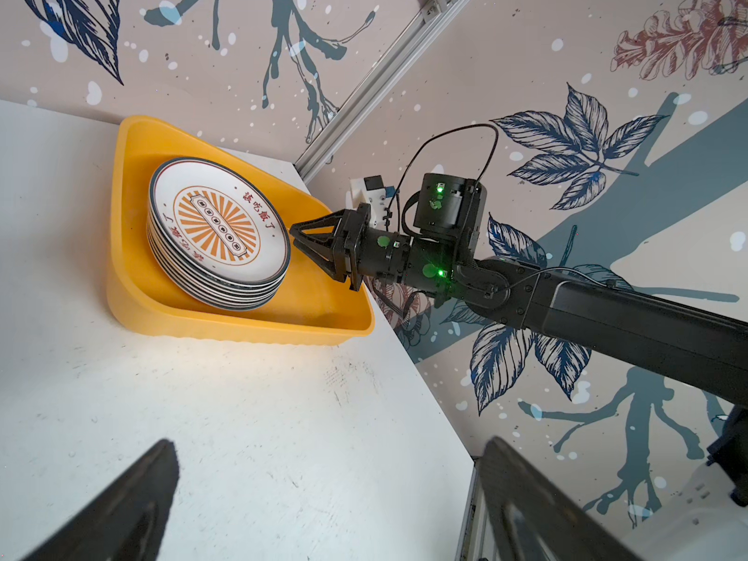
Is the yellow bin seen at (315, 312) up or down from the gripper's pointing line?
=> Move down.
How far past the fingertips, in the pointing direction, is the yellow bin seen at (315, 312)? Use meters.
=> About 0.364 m along the axis.
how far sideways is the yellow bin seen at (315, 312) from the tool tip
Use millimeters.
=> Roughly 14 mm to the left.
